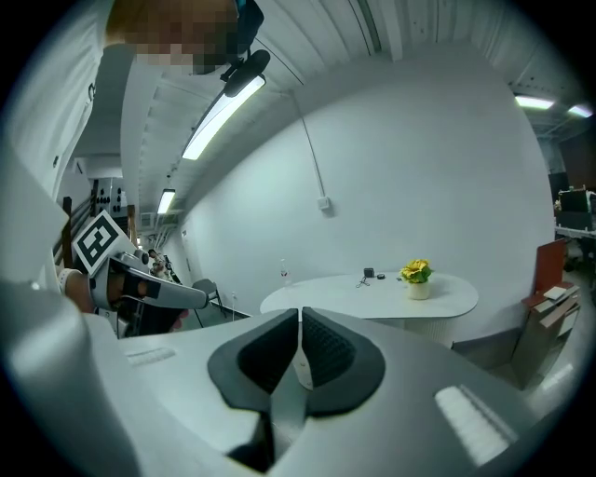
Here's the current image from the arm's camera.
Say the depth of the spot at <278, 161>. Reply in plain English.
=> The depth is 123 centimetres.
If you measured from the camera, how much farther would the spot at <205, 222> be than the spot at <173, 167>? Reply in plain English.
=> The spot at <205, 222> is farther by 59 centimetres.
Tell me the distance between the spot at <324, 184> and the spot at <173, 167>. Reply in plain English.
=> ~229 centimetres
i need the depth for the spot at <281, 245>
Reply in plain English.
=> It's 134 centimetres away.
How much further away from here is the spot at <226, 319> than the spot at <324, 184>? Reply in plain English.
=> 96 centimetres, approximately.
